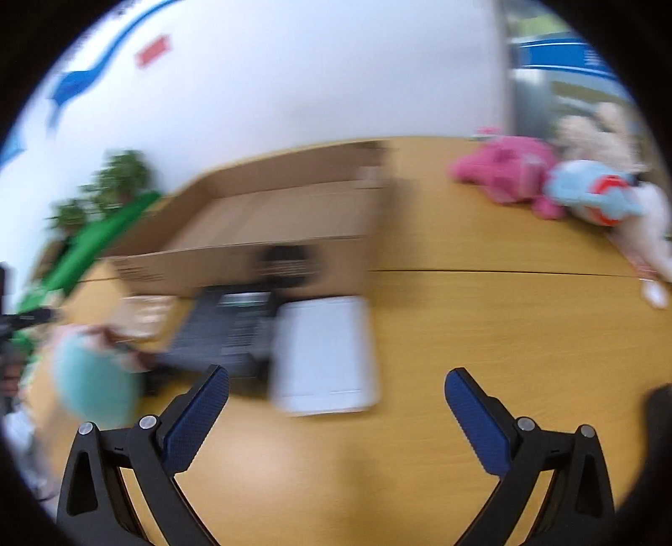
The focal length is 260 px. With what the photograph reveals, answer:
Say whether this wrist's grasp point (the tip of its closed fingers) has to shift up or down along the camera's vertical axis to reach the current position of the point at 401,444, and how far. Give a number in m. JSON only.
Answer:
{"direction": "down", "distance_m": 0.071}

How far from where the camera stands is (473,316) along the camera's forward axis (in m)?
0.21

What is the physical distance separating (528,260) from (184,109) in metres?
1.34

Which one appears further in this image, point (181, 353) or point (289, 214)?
point (289, 214)

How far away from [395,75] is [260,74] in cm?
51.1

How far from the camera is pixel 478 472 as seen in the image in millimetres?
116

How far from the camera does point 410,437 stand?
14.8 cm

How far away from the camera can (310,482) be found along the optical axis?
13.5cm

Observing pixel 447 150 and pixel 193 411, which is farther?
pixel 447 150

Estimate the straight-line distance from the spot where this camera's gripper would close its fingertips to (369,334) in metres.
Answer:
0.10

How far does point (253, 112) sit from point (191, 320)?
0.98m

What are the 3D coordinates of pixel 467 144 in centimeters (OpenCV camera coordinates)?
(41.2, -44.2, 64.0)

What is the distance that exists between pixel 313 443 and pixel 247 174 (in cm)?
53.7

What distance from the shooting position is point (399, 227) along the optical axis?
13.10 inches

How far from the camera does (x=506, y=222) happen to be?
1.010 ft

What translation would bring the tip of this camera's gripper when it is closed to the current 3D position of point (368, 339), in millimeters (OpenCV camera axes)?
(26, 10, 87)

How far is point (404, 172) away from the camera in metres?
0.49

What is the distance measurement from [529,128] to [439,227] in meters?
0.93

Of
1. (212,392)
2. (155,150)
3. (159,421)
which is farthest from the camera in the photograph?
(155,150)

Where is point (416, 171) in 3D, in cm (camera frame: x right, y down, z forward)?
(16.9, -24.3, 48.8)

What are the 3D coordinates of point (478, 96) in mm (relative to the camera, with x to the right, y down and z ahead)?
(554, -740, 682)

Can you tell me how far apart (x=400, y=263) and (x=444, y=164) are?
1.235ft

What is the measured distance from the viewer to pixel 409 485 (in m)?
0.12

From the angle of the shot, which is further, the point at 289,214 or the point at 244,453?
the point at 289,214

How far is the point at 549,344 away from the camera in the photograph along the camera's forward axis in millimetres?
167

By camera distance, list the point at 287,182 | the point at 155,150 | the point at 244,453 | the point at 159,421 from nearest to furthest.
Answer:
the point at 159,421 → the point at 244,453 → the point at 287,182 → the point at 155,150

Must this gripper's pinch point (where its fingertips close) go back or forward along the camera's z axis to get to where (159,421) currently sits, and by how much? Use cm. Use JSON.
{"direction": "back", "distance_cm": 6.8}
